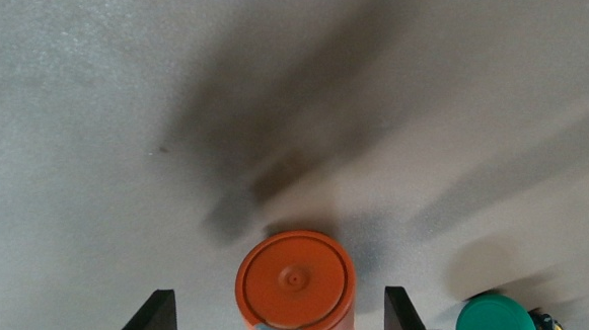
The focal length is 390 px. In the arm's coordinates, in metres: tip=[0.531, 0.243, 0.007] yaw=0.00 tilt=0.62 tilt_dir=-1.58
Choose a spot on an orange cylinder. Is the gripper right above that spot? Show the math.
Orange cylinder: pixel (295, 295)
Going straight down, the gripper lands at: (281, 300)
Error right in the picture ~ 0.007 m
Error up in the picture ~ 0.021 m
Picture right, in the arm's axes = (cos(yaw), sin(yaw)) = (cos(0.00), sin(0.00)) = (1.000, 0.000)
Picture up, in the arm's axes = (-sin(yaw), cos(yaw)) = (0.000, 1.000)
Move = error right * picture right + error up * picture up = 0.007 * (1.000, 0.000) + 0.021 * (0.000, 1.000) = (0.007, 0.021) m
Goal = tip + move = (0.531, 0.243) + (0.007, 0.021) = (0.538, 0.264) m
Length of the move = sqrt(0.007**2 + 0.021**2) = 0.022 m
Lined up (within 0.02 m)? 0.022 >= 0.02, so no
